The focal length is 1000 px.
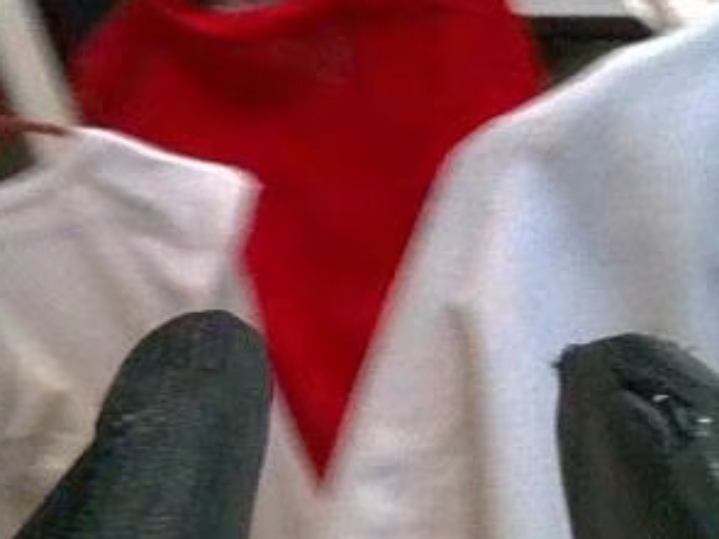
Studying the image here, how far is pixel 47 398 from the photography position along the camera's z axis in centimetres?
57.0

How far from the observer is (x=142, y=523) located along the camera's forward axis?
0.066 m

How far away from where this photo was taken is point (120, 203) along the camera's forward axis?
641mm

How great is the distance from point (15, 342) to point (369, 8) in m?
0.398

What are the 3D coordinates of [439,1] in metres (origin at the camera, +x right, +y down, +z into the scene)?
(0.065, -0.212, 0.799)

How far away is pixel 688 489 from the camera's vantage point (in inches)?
2.80

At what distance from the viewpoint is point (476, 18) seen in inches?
31.75

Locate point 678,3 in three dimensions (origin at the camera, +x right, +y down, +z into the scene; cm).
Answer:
(24.3, -20.1, 76.7)

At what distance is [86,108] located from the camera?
820mm

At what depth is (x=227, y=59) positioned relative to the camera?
0.798 metres

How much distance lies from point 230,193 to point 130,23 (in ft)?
0.766

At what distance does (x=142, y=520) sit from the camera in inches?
2.59

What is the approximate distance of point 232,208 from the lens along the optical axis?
637 mm

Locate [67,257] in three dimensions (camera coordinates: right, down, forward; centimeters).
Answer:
(-19.4, -0.7, 65.8)
